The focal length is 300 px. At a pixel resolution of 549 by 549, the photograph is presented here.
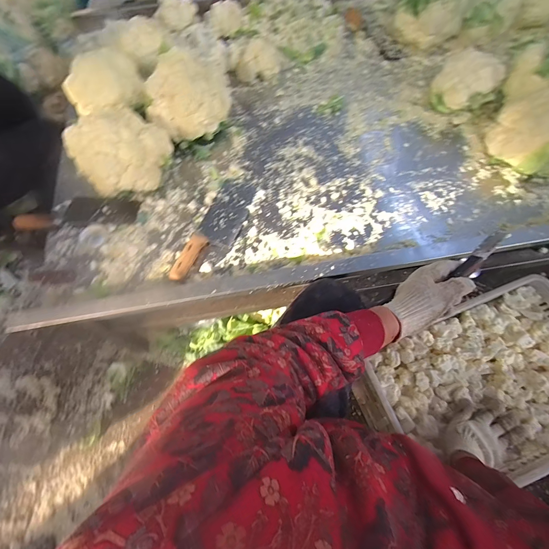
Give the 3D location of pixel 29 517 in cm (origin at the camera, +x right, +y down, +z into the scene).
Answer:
(-65.7, 65.3, 79.8)

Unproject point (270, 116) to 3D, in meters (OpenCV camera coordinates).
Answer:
(-0.010, -0.441, 0.833)

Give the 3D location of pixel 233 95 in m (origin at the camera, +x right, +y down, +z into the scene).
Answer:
(-0.123, -0.534, 0.888)

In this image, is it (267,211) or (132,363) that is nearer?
(267,211)

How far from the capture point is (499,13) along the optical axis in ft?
2.722

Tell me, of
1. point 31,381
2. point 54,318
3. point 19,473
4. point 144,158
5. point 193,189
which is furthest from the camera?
point 31,381

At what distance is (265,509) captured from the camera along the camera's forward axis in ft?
0.393

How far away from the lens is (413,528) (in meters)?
0.190

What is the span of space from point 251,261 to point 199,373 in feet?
1.255

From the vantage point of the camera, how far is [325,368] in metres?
0.360

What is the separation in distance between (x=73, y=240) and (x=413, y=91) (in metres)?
0.986

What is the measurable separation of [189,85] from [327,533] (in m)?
0.817

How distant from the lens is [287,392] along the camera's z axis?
0.903 ft

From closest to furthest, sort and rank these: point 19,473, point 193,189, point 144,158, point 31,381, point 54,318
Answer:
point 54,318 → point 144,158 → point 193,189 → point 19,473 → point 31,381

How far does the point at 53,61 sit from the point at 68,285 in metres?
1.184

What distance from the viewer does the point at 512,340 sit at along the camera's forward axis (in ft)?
2.385

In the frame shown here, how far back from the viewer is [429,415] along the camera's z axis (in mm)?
661

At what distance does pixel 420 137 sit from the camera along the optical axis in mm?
786

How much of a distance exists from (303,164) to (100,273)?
54.4cm

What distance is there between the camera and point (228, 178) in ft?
2.450

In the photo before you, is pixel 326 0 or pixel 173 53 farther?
pixel 326 0

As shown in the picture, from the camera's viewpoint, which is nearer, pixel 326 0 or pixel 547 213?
pixel 547 213

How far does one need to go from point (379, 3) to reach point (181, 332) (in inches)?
51.00
